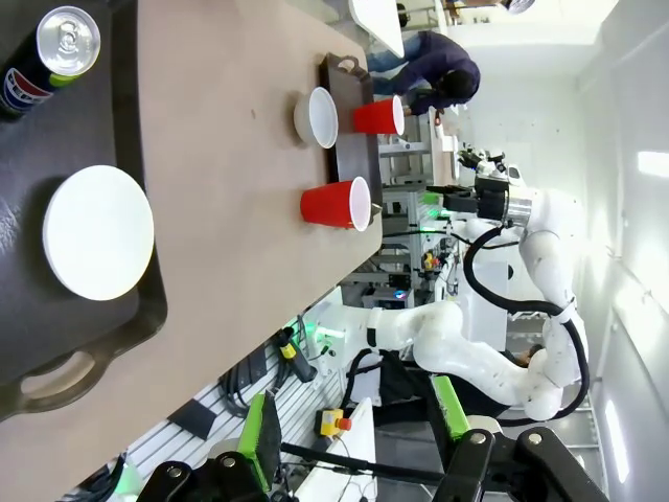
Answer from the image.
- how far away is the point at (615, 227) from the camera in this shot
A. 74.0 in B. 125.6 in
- B
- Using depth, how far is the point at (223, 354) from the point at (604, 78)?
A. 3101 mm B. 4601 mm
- B
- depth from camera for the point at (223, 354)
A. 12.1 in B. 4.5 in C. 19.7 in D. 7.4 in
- C
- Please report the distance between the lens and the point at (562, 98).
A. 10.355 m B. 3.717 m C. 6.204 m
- B
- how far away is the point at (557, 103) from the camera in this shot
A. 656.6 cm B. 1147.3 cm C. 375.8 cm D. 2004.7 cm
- C
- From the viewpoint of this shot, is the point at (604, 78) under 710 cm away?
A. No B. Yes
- B
